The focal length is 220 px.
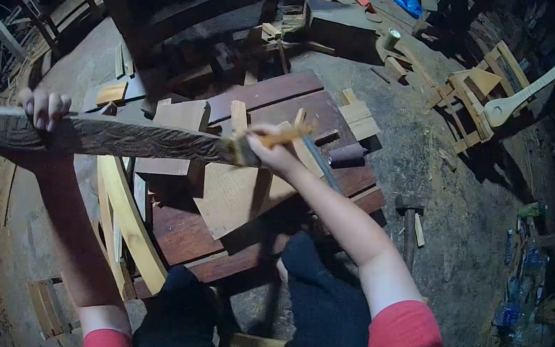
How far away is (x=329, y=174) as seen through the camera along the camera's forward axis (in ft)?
1.963

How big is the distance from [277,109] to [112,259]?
2.247 ft

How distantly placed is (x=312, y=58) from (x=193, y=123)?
604 mm

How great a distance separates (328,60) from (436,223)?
32.41 inches

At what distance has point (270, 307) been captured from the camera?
1.878ft

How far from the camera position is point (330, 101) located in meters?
0.676

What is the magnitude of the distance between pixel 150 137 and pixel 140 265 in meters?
0.383

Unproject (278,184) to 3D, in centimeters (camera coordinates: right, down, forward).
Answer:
(0.1, 2.5, 51.5)

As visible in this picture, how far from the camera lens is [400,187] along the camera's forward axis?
28.24 inches

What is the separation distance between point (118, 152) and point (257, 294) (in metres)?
0.568

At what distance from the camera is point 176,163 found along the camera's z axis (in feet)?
1.518

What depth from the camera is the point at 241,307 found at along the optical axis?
568mm

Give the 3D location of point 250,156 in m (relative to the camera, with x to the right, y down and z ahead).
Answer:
(-0.050, -0.031, 0.395)

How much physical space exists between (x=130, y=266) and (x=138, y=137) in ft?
1.629

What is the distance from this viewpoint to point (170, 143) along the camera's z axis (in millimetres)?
266

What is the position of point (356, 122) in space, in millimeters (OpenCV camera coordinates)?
(279, -178, 710)

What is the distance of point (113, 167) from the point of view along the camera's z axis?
48.1cm

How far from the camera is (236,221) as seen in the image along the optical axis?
1.597 feet
